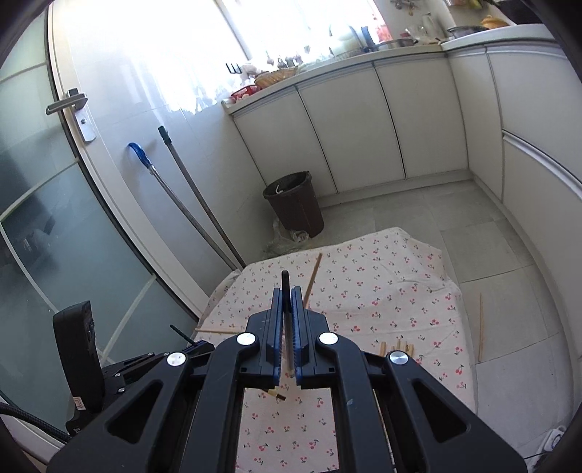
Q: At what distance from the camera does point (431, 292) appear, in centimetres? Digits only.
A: 36.6
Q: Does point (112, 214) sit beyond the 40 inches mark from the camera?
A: no
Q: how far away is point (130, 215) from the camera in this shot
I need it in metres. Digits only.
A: 0.458
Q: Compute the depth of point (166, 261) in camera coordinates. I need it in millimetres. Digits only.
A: 543
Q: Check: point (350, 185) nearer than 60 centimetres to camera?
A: no
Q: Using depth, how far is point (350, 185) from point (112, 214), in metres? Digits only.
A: 1.128
